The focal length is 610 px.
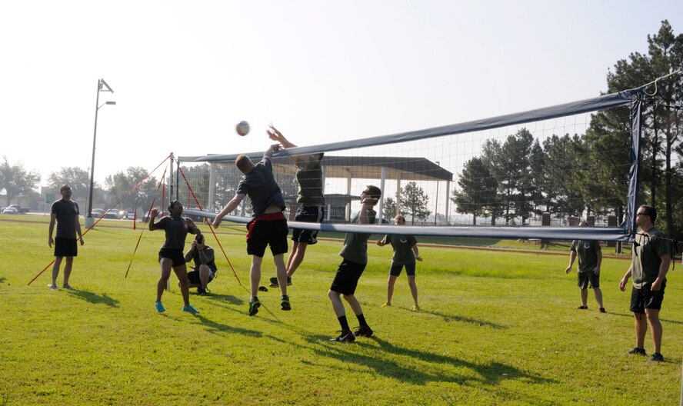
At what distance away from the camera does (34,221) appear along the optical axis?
52250 mm

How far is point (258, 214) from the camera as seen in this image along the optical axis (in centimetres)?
839

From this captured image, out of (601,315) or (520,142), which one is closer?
(520,142)

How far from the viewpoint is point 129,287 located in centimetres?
1313

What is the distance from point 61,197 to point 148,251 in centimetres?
1116

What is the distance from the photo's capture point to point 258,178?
8.28 m

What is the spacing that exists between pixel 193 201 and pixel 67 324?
650 cm

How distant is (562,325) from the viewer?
10766 mm

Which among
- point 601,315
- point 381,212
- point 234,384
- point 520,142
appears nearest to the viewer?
point 234,384

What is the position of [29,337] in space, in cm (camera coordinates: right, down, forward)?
(-392, 170, 761)

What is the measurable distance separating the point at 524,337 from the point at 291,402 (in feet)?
16.7

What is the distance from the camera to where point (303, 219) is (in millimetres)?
10531

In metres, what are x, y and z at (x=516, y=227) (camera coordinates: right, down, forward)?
(2.34, 0.32, 8.09)

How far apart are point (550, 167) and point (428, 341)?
302 cm

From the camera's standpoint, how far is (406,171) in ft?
31.5

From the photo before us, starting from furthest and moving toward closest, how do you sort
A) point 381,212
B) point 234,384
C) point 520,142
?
point 381,212, point 520,142, point 234,384

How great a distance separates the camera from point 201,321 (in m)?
9.49

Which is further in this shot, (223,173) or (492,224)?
(223,173)

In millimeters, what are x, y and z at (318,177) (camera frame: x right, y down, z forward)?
(-405, -445, 10469)

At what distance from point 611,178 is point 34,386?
7.39 metres

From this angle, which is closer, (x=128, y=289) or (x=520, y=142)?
(x=520, y=142)

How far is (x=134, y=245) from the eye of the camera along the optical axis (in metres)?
27.4

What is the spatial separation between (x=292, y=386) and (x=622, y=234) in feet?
13.6
